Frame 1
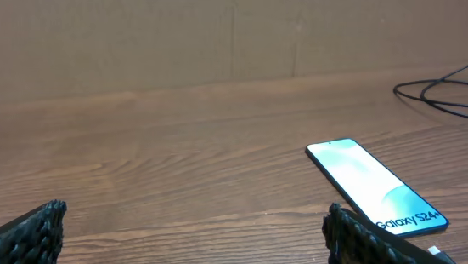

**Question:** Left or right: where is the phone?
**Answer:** Right.

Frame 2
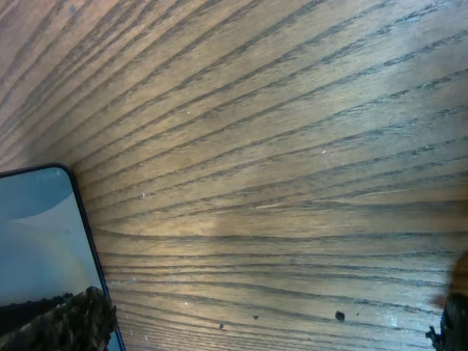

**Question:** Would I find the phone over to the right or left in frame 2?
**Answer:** Left.

